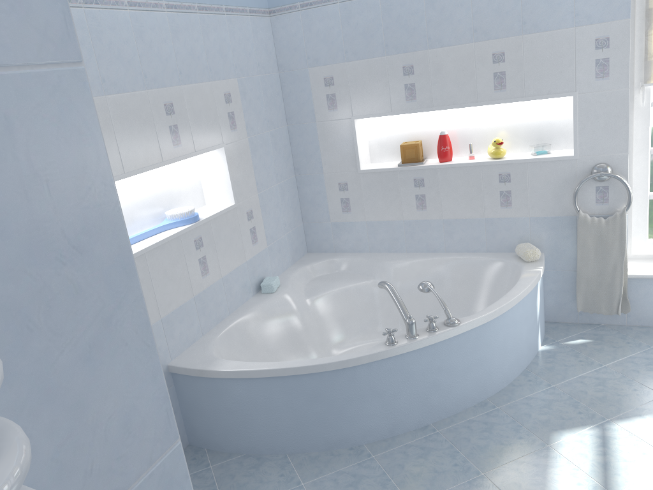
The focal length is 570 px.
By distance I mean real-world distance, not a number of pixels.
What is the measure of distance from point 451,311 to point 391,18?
1.76 metres

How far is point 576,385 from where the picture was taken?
2780 millimetres

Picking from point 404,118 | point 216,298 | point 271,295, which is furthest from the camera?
point 404,118

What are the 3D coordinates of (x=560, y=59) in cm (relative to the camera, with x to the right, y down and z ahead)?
(122, -97, 296)

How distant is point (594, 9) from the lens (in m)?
2.83

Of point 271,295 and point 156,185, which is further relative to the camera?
point 271,295

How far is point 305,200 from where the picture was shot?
12.6ft

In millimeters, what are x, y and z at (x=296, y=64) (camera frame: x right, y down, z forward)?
(-190, -1129, 3543)

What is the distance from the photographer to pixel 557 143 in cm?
327

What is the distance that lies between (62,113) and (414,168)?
3152 millimetres

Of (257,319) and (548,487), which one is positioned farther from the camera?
(257,319)

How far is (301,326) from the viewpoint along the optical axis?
3.26 meters

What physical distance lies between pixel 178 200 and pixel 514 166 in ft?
6.17

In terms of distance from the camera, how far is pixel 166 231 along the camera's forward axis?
2742 mm

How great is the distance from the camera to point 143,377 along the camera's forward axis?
478 mm

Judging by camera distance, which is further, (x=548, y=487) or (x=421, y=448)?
(x=421, y=448)

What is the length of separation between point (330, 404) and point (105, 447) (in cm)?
214

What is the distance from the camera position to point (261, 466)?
2.53 metres

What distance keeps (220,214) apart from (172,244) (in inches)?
16.1

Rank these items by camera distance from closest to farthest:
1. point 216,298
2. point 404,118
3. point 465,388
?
1. point 465,388
2. point 216,298
3. point 404,118

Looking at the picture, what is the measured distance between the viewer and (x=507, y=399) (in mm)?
2746

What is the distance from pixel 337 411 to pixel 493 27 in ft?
7.05

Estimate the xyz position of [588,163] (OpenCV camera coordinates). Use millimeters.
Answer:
(1421, -444, 3061)
